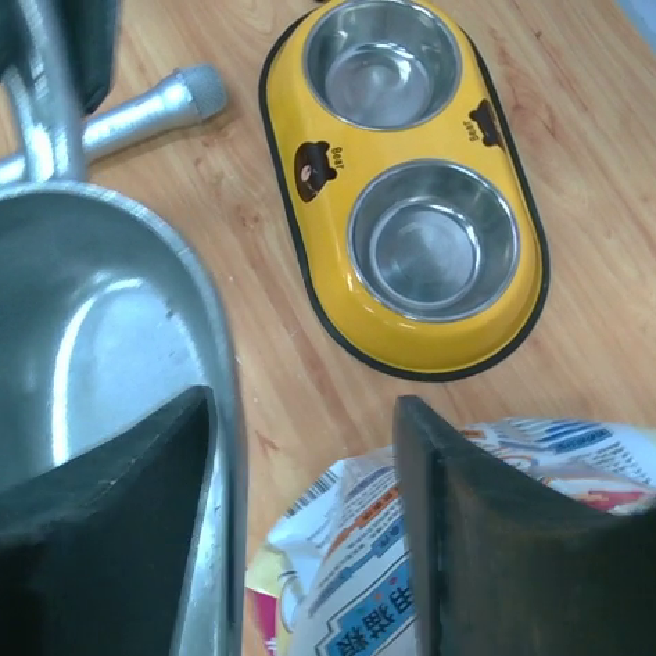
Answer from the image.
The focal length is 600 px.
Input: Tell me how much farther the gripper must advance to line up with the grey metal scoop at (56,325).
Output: 1.6 cm
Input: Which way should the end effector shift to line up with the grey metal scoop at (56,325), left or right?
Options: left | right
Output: left
